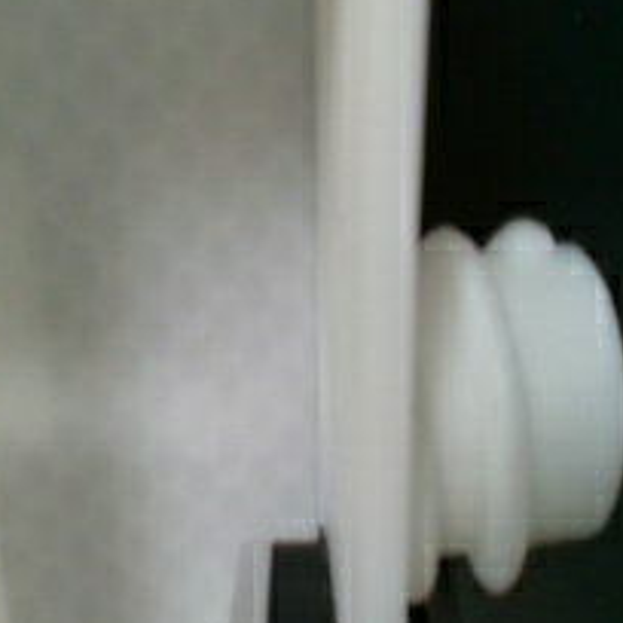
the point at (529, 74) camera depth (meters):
0.09
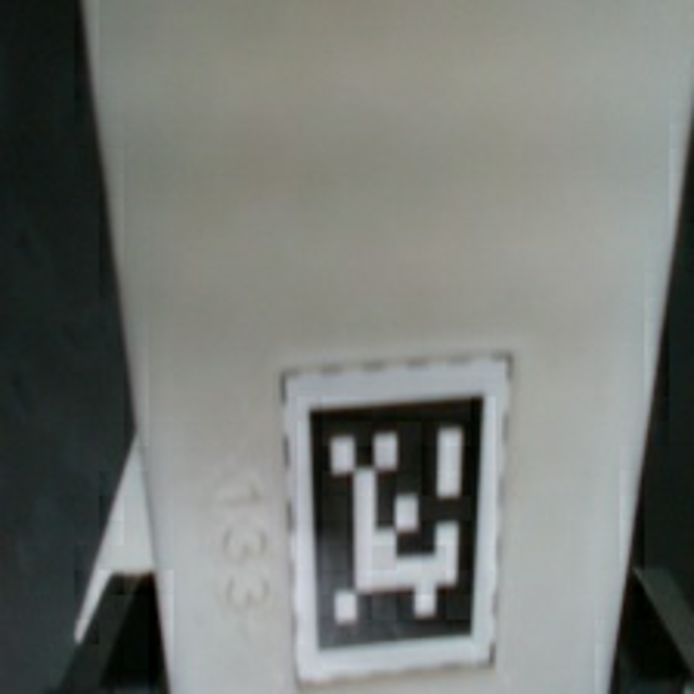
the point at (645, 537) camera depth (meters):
0.26
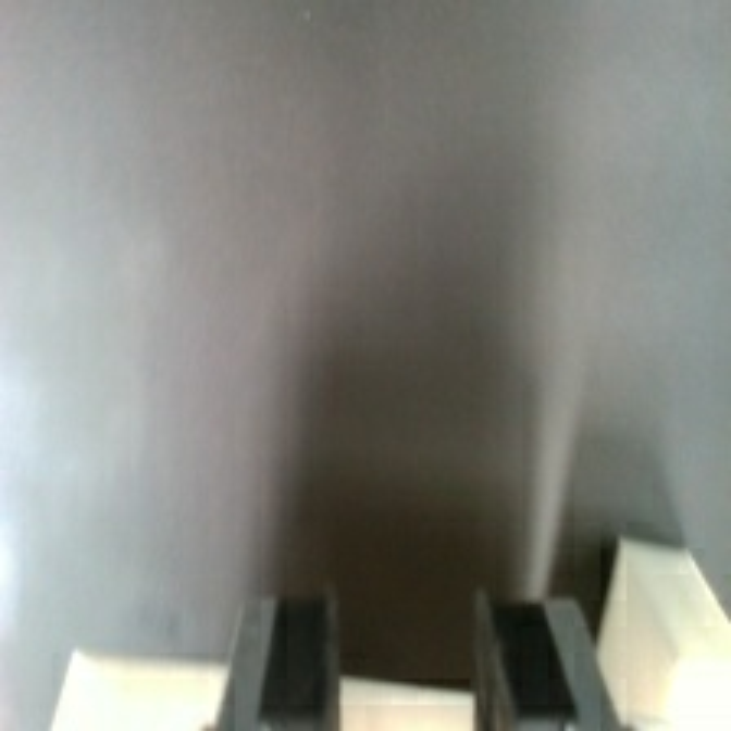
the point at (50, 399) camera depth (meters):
0.13
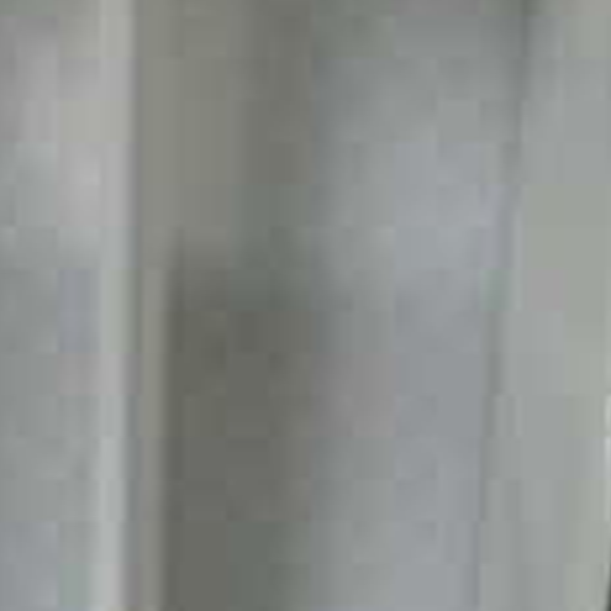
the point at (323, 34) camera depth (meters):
0.14
